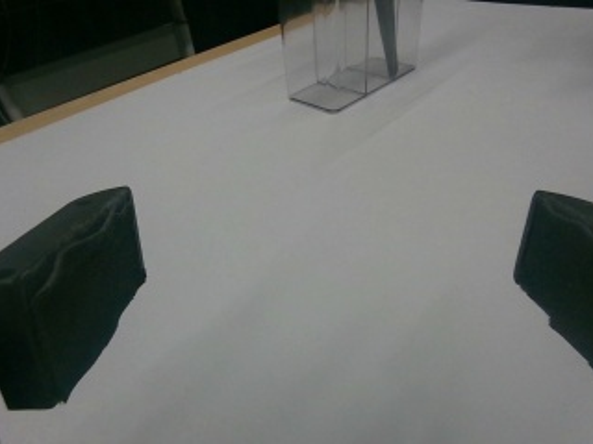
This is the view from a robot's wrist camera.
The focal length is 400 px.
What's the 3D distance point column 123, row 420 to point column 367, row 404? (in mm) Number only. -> 95
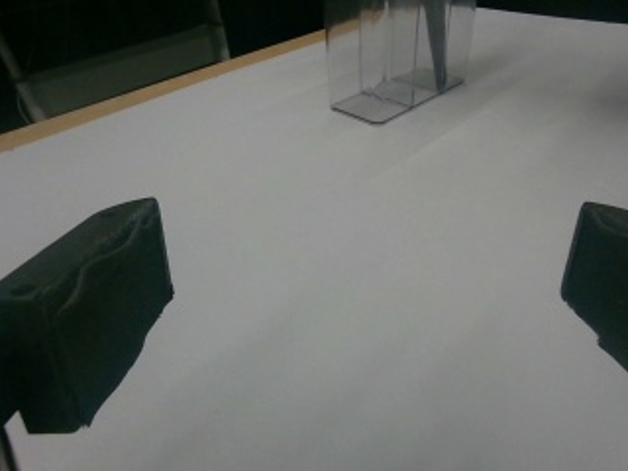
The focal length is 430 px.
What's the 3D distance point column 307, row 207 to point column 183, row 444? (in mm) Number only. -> 150
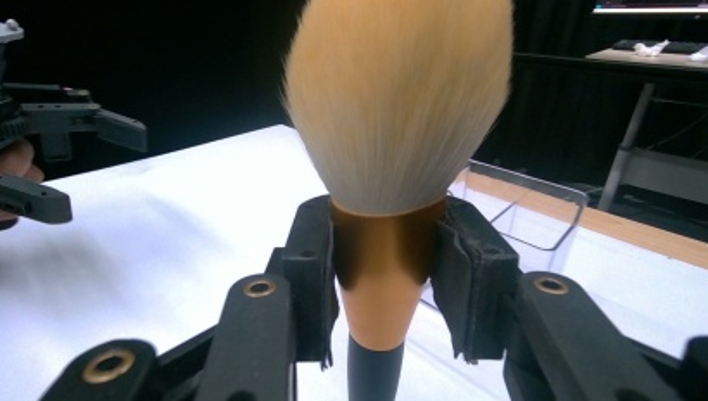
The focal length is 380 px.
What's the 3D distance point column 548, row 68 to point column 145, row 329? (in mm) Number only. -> 1130
